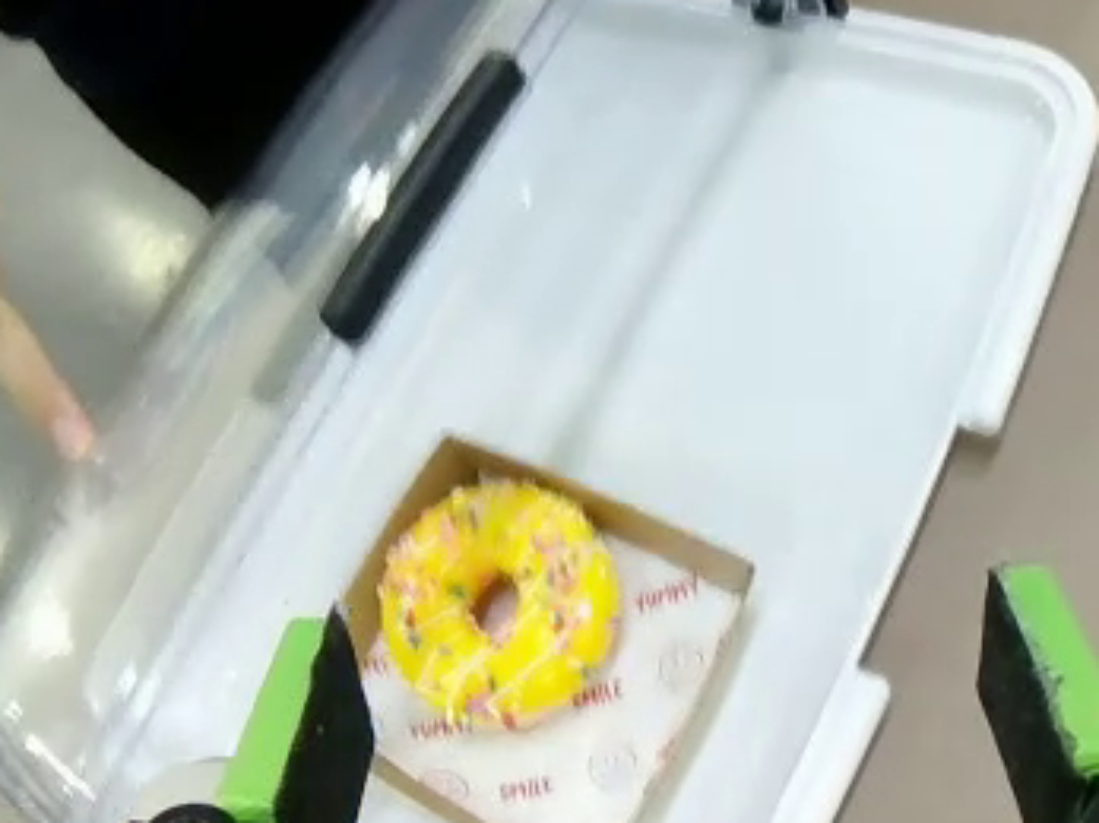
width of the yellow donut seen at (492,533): 0.089 m.
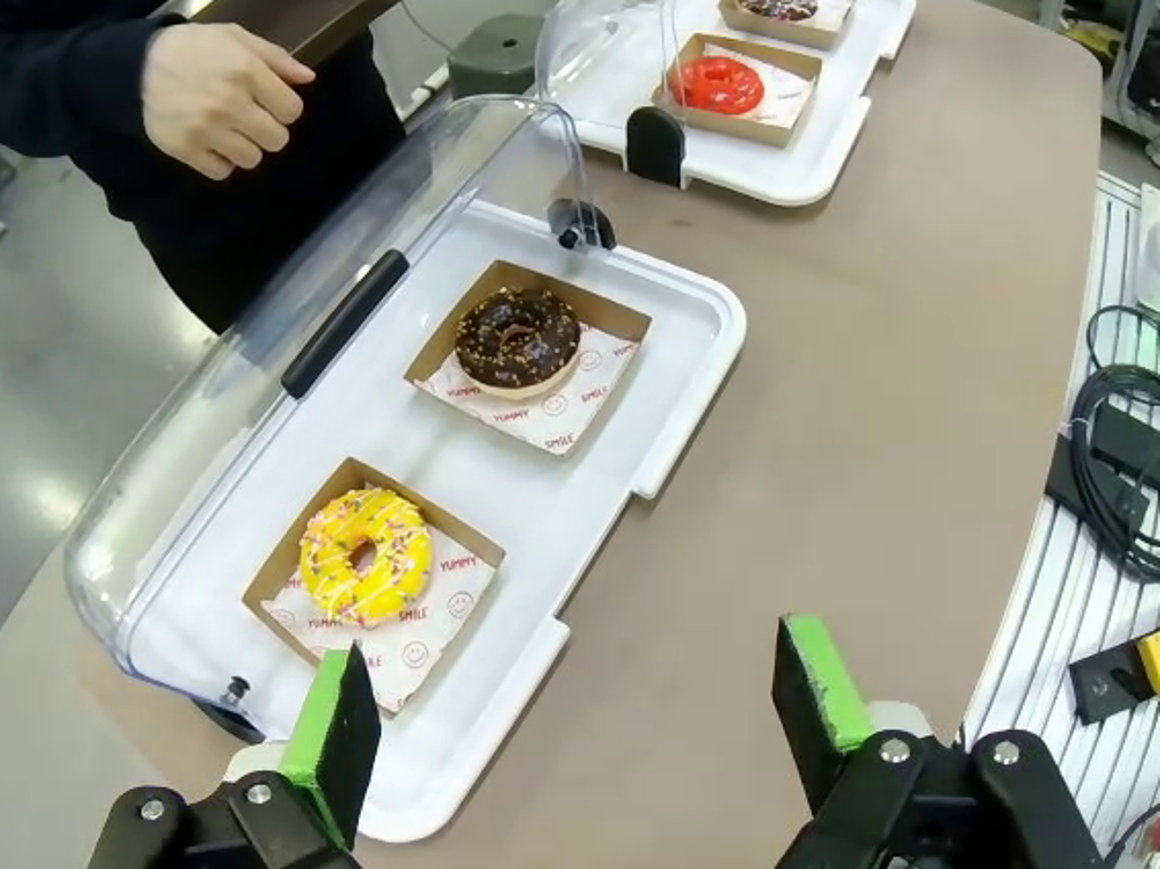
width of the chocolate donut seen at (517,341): 0.089 m.
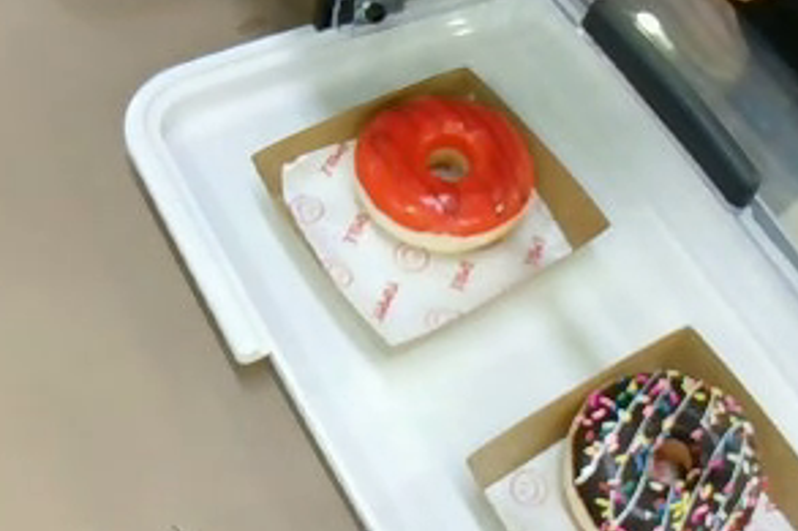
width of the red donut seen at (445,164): 0.093 m.
